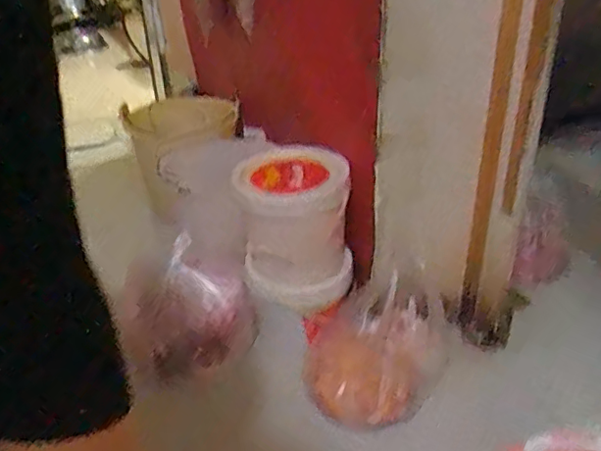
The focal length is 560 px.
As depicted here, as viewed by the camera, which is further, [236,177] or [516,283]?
[516,283]

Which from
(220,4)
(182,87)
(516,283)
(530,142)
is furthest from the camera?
(182,87)

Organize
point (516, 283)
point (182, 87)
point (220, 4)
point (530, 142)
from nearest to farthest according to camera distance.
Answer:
1. point (530, 142)
2. point (516, 283)
3. point (220, 4)
4. point (182, 87)

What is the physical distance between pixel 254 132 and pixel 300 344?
0.73 metres

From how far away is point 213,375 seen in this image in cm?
120.3

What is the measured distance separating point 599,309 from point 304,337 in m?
0.85

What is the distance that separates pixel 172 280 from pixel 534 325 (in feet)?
3.54

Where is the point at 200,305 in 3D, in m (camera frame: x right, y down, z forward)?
(-0.224, 0.179, 1.242)

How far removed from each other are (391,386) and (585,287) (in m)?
0.72

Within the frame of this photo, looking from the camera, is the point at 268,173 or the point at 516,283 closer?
the point at 268,173

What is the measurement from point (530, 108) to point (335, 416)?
2.365ft

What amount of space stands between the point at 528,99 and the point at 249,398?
820 mm

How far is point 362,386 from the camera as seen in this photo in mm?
1162

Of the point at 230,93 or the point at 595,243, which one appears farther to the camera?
the point at 230,93

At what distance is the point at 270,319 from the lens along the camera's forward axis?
1222 millimetres

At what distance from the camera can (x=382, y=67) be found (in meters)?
1.00

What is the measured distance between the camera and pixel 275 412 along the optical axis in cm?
116.5

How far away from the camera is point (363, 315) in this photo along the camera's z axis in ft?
3.91

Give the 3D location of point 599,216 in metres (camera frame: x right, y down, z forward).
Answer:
(0.778, -0.024, 1.458)

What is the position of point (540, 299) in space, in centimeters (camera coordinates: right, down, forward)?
(70.4, 21.7, 164.1)

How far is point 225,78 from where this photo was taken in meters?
1.79

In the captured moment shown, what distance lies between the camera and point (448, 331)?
1.27m

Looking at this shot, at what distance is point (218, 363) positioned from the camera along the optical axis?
1212mm
